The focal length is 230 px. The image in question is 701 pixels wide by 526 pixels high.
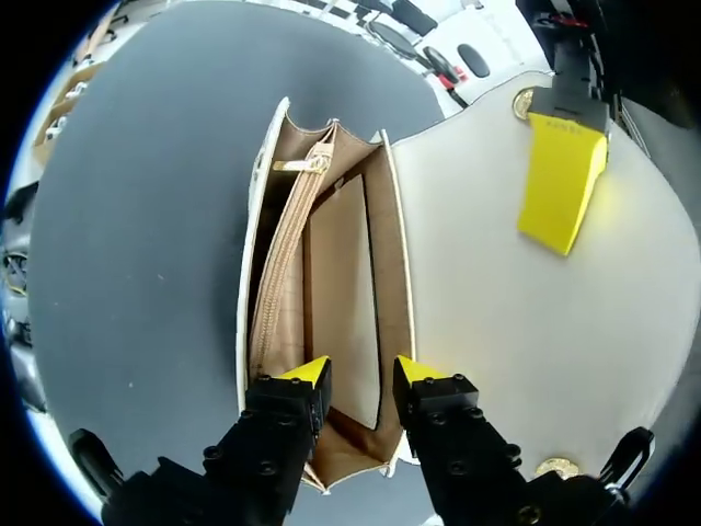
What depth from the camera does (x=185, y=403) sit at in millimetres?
132

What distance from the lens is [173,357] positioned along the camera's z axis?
13.4 centimetres

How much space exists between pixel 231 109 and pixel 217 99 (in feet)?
0.083

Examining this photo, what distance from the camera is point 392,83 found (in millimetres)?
357

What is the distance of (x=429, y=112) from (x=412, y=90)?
2.65 inches

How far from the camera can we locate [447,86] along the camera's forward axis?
2387mm

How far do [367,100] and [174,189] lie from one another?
0.312 metres

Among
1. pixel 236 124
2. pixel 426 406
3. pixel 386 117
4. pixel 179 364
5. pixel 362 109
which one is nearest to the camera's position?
pixel 426 406

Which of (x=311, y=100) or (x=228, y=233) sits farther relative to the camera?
(x=311, y=100)

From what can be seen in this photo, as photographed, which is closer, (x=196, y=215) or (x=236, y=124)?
(x=196, y=215)

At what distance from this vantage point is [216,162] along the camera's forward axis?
16.9 cm

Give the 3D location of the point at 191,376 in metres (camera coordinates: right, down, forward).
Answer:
(-0.146, 0.088, 0.141)

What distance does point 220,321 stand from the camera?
0.166 meters

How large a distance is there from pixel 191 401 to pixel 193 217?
161 mm

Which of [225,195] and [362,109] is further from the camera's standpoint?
[362,109]

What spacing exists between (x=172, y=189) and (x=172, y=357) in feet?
0.475

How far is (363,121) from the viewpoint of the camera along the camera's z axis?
29.1 cm

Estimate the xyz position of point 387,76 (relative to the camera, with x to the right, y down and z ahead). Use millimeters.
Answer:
(49, -404, 350)

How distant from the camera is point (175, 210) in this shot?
0.479 feet

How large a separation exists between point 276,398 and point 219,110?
0.879 ft

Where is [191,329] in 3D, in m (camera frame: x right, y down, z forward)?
(-0.142, 0.047, 0.149)

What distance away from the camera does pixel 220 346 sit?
0.536 ft

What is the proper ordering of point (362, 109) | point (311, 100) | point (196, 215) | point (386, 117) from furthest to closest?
point (386, 117) → point (362, 109) → point (311, 100) → point (196, 215)
